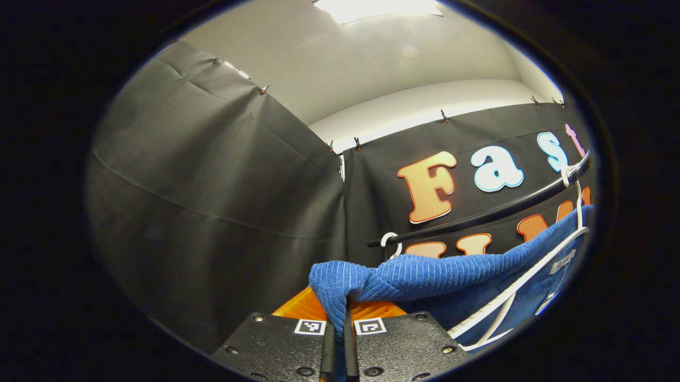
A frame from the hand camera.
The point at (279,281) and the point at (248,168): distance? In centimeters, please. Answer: About 40.3 centimeters, straight-line.
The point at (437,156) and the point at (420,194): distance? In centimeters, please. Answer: About 22.6 centimeters, straight-line.
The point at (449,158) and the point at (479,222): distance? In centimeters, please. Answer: About 57.4 centimeters, straight-line.
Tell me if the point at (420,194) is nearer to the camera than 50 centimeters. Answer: no
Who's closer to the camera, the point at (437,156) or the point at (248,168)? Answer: The point at (248,168), it seems.
